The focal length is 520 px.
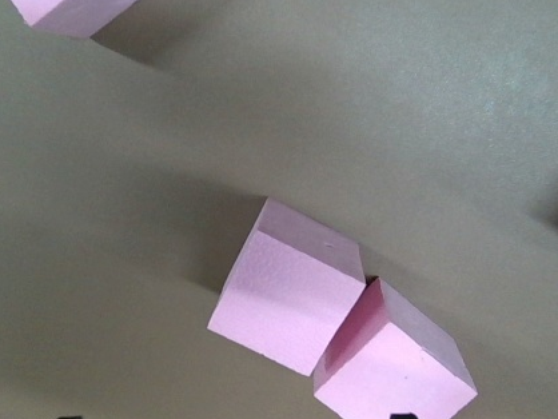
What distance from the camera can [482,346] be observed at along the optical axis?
31.3cm

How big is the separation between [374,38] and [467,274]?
0.144 meters

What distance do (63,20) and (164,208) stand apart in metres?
0.116

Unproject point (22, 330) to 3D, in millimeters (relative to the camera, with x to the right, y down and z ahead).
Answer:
(-176, 83, 347)

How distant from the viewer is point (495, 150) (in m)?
0.285

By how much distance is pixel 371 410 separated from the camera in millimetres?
265

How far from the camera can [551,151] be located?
28.1 centimetres

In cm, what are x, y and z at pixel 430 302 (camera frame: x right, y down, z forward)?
(9.1, 5.6, 31.0)

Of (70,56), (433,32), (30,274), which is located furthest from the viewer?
(30,274)

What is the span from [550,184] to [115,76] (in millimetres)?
251

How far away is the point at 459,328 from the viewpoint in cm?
31.2

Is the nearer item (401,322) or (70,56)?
(401,322)

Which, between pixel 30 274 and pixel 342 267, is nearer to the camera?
pixel 342 267

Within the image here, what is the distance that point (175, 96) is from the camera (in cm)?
29.7

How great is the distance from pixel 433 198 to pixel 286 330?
0.374ft

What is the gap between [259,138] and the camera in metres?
0.297

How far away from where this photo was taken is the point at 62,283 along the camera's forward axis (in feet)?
1.096

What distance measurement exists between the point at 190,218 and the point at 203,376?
11.0cm

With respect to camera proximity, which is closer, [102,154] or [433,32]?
[433,32]

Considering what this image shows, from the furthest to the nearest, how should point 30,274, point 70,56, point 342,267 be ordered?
1. point 30,274
2. point 70,56
3. point 342,267

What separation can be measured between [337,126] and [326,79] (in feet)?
0.085

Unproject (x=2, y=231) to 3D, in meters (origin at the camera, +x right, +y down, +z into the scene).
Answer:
(-0.179, 0.014, 0.330)

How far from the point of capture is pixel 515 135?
28.1cm
